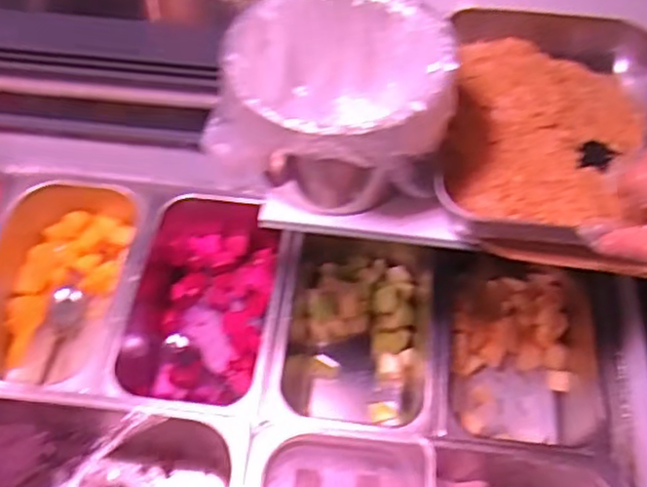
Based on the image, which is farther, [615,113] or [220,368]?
[220,368]

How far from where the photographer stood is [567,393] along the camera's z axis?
69.9cm

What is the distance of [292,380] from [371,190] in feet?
0.887

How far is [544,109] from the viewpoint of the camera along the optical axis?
0.584m

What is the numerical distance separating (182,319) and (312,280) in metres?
0.156

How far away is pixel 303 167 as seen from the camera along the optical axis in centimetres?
54.2

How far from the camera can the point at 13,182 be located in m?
0.770

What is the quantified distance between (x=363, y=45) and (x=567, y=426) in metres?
0.436

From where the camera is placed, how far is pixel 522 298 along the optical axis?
28.64 inches

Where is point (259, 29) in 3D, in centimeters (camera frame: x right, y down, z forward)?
(-4.8, -16.2, 51.1)

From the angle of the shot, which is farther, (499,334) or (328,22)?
(499,334)

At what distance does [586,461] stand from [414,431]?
0.156 metres

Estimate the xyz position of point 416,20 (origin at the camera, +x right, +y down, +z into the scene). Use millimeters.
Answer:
(72, -171, 519)

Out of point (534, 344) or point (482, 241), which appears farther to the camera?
point (534, 344)

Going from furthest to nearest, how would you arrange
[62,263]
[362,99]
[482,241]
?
1. [62,263]
2. [362,99]
3. [482,241]

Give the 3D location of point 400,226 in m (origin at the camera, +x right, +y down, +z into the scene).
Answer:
(0.064, -0.014, 0.548)

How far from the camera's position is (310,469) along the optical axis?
0.589 meters

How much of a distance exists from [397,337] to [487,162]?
27.0 cm

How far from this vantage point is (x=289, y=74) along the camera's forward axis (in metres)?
0.565

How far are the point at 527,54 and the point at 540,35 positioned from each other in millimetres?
26

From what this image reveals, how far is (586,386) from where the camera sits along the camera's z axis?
0.682 metres

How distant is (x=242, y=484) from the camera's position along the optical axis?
1.918 feet

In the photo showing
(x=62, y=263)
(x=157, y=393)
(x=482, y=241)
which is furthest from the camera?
(x=62, y=263)
